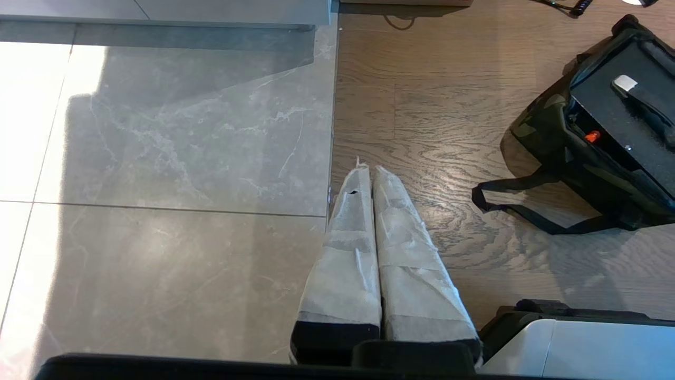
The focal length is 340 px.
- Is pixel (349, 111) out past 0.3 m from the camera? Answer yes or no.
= Yes
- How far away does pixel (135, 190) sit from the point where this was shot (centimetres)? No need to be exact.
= 68
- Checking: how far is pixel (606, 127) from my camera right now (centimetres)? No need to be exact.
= 55
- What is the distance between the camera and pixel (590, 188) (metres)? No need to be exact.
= 0.62
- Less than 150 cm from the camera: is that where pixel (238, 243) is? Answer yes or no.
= Yes
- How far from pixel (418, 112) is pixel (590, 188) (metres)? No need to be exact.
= 0.35
